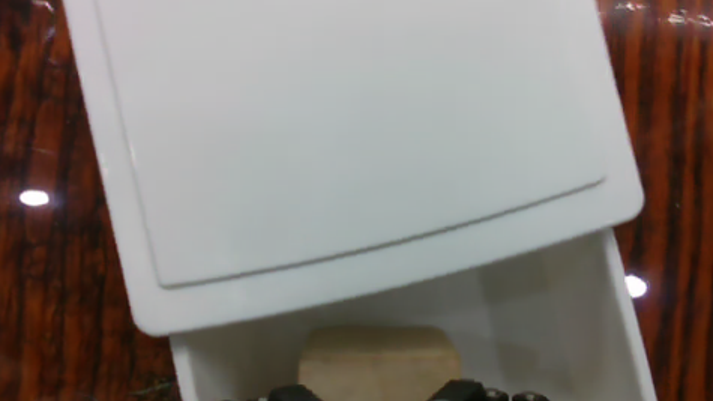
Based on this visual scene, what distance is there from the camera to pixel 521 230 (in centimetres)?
20.9

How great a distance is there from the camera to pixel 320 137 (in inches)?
8.31

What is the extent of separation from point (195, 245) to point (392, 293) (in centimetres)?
11.6

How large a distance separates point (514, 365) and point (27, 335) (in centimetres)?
28.7

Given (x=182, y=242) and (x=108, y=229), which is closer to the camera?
(x=182, y=242)

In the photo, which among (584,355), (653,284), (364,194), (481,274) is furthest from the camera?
(653,284)

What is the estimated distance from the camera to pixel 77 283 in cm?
41.2

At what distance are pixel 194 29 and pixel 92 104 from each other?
39 mm

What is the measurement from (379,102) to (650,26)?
27.5cm

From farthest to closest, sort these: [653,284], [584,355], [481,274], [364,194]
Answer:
[653,284]
[481,274]
[584,355]
[364,194]

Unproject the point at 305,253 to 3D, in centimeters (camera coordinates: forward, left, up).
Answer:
(21.0, 1.6, -1.6)

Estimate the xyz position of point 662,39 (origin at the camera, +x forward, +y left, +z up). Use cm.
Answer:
(41.0, -18.8, 9.8)

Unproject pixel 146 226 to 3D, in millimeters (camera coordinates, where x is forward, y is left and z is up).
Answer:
(213, 65, -8)

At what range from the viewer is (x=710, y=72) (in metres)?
0.41

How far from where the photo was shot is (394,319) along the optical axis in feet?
0.99

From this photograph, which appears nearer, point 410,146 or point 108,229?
point 410,146

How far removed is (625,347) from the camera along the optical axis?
0.729 ft

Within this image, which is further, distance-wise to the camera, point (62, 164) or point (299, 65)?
point (62, 164)

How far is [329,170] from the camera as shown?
211mm

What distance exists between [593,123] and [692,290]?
0.24 m

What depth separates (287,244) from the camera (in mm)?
210

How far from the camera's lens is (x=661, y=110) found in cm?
40.7

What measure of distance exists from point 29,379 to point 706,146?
428 mm
